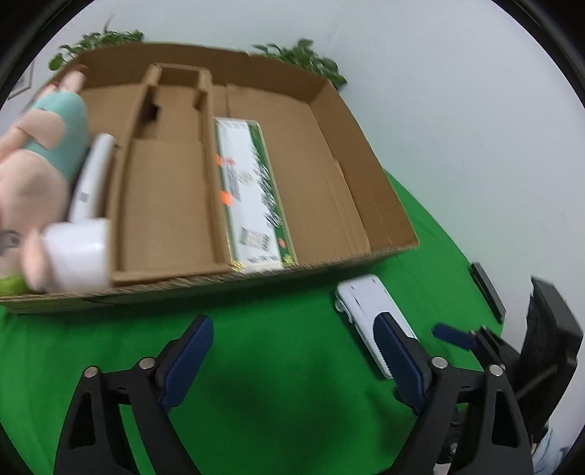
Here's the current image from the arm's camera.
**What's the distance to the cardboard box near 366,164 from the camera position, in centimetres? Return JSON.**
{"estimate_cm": 28}

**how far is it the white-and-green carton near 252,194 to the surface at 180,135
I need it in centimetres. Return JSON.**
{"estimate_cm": 10}

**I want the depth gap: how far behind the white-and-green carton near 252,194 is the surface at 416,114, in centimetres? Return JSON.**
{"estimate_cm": 34}

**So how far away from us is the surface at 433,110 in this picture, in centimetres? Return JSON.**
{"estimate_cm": 48}

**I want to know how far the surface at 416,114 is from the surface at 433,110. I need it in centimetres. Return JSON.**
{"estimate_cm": 6}

